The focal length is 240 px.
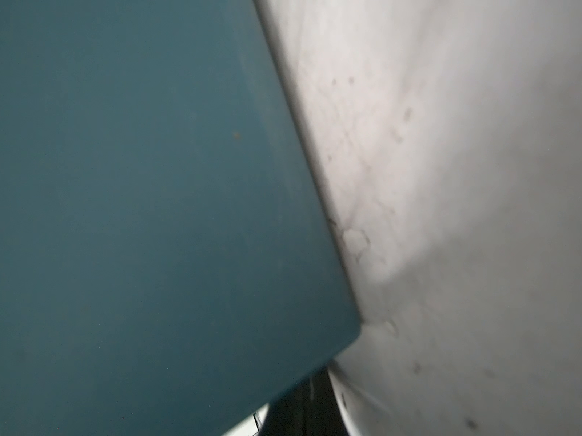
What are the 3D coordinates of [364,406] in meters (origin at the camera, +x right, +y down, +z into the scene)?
(0.023, 0.055, 0.076)

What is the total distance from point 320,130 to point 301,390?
0.215ft

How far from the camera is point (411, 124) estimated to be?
39 millimetres

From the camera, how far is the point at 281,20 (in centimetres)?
5.7

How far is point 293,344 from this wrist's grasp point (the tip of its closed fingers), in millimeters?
46

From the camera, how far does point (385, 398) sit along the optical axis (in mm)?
64

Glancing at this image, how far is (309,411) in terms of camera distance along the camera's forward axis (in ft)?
0.203

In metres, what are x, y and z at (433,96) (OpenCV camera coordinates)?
(0.022, -0.017, 0.036)

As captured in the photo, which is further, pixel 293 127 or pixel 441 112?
pixel 293 127

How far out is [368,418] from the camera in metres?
0.076

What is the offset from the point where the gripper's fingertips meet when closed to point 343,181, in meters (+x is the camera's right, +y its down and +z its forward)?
(0.006, -0.058, -0.041)

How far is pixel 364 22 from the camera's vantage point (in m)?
0.040

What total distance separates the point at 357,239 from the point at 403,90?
0.099 feet

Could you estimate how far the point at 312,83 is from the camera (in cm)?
5.3

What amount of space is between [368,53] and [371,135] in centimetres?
1.3

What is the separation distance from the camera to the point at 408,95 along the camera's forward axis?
0.125 feet

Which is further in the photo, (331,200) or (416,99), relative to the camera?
(331,200)

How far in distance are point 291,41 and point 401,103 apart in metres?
0.032

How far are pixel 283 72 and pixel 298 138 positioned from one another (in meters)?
0.017

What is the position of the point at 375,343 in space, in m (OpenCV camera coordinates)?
(0.022, 0.030, 0.062)

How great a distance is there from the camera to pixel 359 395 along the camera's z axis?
0.252ft

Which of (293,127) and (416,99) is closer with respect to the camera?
(416,99)
